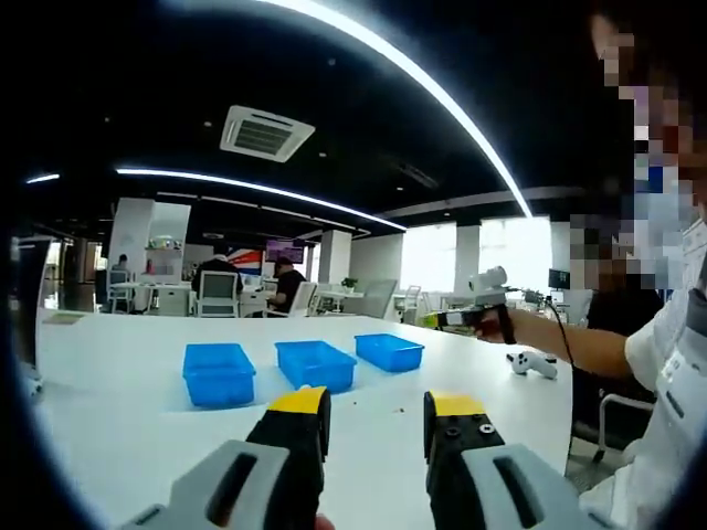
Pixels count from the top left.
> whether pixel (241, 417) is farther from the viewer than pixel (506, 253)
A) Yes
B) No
B) No
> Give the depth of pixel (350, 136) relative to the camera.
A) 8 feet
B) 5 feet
A) 8 feet
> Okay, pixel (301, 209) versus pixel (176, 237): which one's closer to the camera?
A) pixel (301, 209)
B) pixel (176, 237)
B) pixel (176, 237)
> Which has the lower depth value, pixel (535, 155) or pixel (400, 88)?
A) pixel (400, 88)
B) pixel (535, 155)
A) pixel (400, 88)
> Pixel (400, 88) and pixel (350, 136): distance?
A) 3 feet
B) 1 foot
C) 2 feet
A) 3 feet
